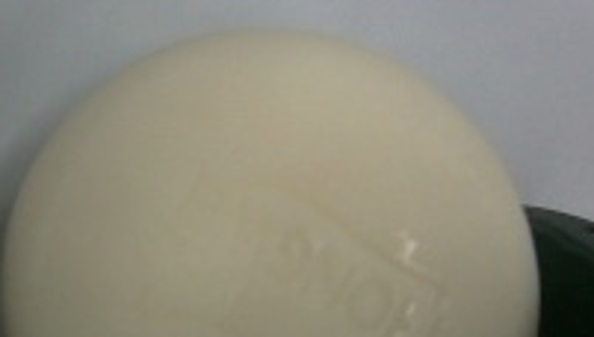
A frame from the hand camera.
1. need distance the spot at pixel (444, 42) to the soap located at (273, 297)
approximately 0.067 m
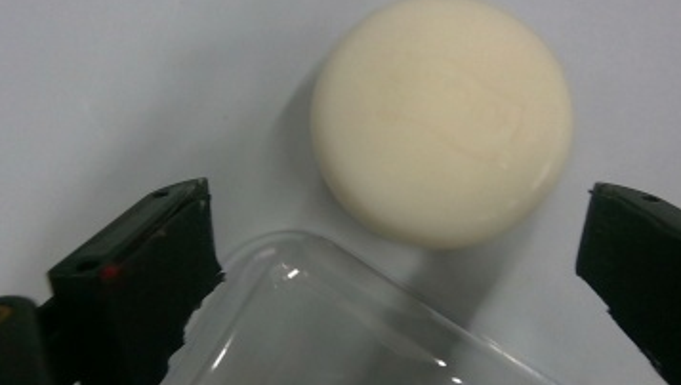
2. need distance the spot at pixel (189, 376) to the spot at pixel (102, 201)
approximately 0.063 m
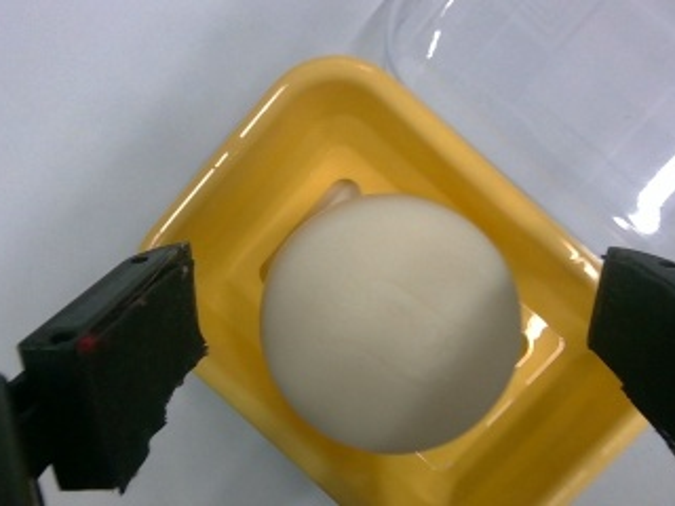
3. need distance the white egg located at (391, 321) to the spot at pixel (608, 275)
approximately 0.045 m
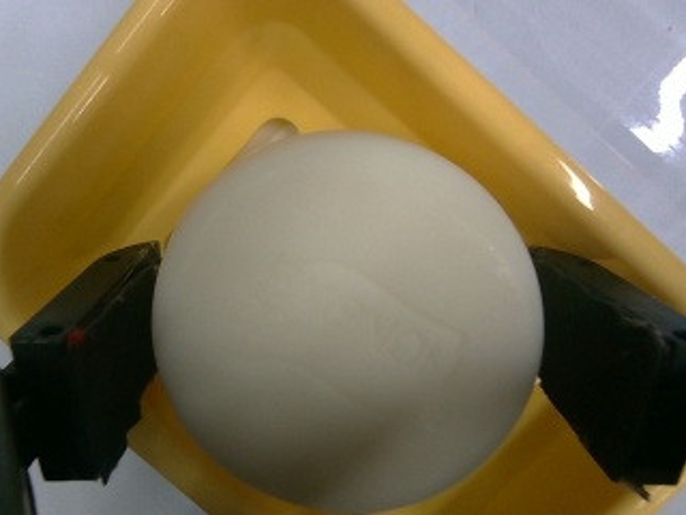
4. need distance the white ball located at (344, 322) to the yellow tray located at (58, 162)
approximately 0.059 m
